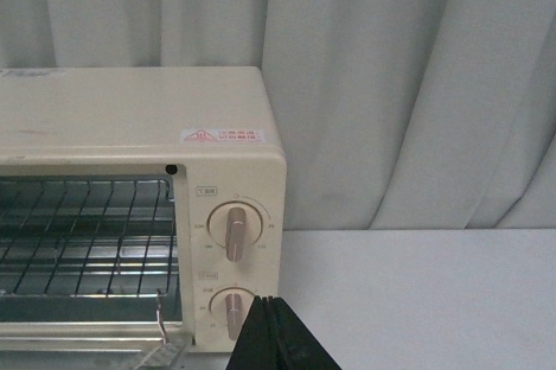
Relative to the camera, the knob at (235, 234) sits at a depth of 12.1in.
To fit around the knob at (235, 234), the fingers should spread 1.4in.
